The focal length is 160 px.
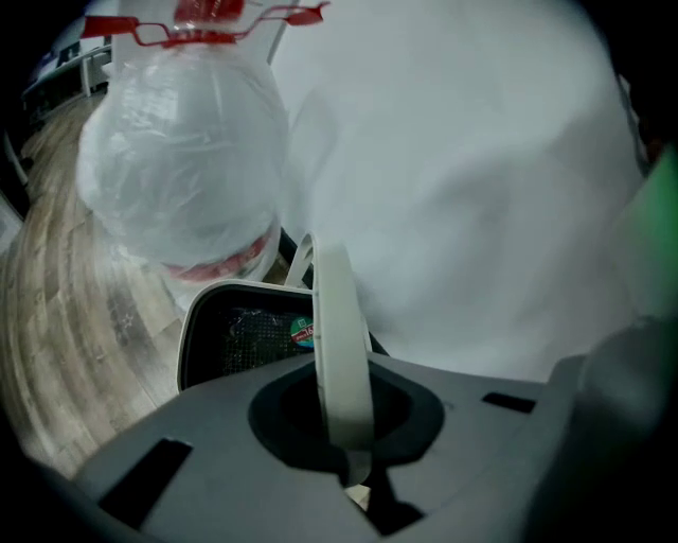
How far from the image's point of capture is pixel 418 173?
0.173 m

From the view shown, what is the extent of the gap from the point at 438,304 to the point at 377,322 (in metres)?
0.154

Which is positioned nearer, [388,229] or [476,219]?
[476,219]

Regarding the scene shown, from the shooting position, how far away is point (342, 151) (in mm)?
219

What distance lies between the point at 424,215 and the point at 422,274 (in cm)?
9.1

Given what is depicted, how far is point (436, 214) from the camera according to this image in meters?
0.184

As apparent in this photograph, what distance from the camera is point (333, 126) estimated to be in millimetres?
202

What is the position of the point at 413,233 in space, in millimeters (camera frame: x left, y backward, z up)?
(-110, -217, 55)

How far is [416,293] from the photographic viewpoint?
0.845 ft

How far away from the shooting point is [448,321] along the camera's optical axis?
0.786 feet

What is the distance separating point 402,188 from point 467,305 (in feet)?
0.665

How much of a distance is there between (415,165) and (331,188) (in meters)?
0.151

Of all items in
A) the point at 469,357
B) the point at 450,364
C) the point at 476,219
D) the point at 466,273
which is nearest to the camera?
the point at 476,219

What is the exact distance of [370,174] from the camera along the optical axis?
21.4cm

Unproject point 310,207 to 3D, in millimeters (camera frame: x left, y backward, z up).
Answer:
(58, -328, 139)

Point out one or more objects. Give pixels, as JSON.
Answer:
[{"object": "clear plastic liner", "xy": [185, 160]}, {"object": "small round sticker", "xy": [304, 336]}]

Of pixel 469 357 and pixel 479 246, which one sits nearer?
pixel 479 246

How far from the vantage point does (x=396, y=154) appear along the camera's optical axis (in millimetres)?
177
